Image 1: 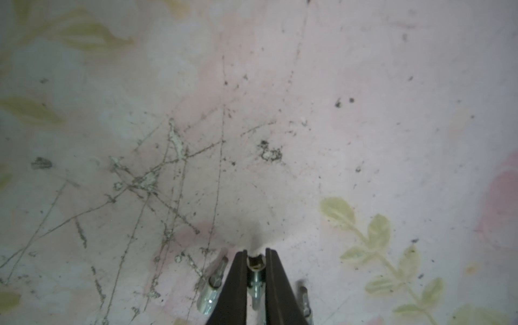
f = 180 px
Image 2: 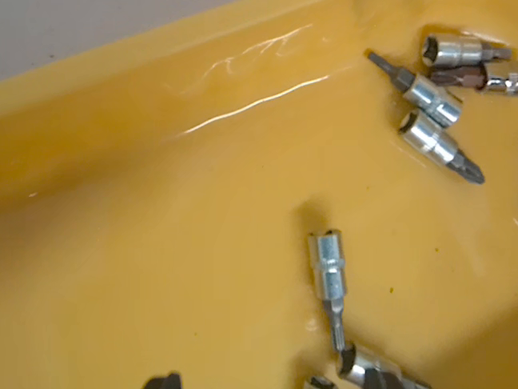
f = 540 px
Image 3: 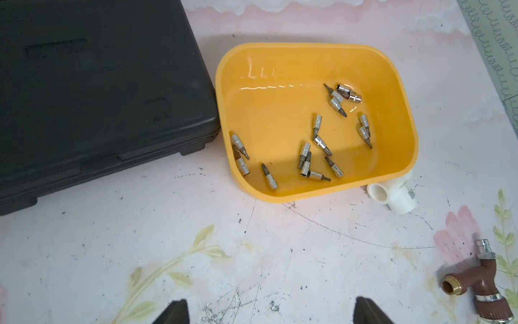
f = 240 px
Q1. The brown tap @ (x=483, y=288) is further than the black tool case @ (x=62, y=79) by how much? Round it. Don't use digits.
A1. Eleven centimetres.

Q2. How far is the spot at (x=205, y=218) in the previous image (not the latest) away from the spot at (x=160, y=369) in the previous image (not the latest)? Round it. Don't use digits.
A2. Four centimetres.

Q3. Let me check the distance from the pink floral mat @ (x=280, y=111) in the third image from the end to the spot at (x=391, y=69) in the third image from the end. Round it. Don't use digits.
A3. Five centimetres.

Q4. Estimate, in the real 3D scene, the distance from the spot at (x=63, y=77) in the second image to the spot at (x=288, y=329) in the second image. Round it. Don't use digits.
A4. Eleven centimetres.

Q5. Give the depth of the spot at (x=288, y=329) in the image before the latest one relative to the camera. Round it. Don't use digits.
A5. Seventeen centimetres.

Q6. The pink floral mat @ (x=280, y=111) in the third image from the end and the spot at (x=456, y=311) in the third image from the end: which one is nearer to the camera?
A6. The pink floral mat @ (x=280, y=111) in the third image from the end.

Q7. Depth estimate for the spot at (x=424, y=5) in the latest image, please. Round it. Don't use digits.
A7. Forty-seven centimetres.

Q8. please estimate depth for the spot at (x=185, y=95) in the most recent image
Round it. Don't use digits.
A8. Twenty-four centimetres.

